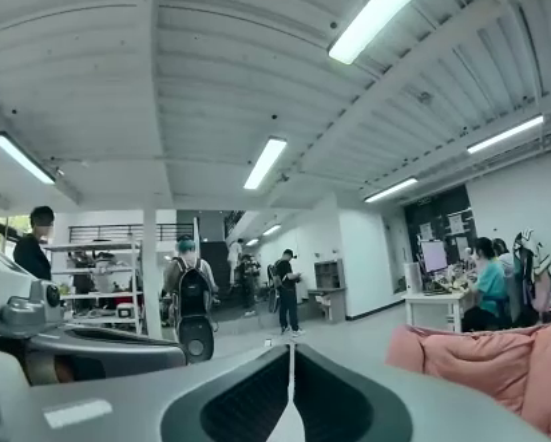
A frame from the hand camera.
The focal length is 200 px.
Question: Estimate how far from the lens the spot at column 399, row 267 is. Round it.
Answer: Looks like 4.61 metres.

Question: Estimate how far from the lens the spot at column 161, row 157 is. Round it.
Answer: Looks like 2.46 metres.

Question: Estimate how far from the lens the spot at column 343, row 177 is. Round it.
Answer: Looks like 3.90 metres.

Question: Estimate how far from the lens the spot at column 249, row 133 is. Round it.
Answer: Looks like 2.52 metres.

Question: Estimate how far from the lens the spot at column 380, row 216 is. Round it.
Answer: Looks like 4.71 metres.

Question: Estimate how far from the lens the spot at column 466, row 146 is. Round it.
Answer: Looks like 2.36 metres.

